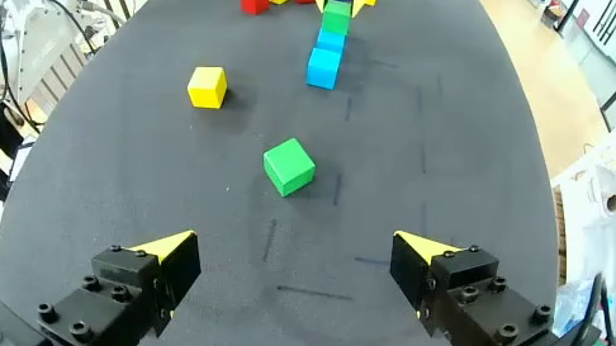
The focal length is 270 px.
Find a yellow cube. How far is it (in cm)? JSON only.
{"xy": [208, 84], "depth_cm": 24.1}
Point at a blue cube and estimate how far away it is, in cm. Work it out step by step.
Pixel: (323, 65)
Edge pixels: (318, 87), (327, 50)
Size in the image = sqrt((327 - 318)^2 + (87 - 50)^2) = 38 px
Actual size: about 4.1 cm
Distance = focal length * actual size / size in the image = 270 * 4.1 / 38 = 29.1 cm
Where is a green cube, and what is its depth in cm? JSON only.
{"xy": [289, 166], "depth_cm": 20.4}
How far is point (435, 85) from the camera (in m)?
0.307
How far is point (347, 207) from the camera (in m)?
0.220
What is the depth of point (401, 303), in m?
0.178
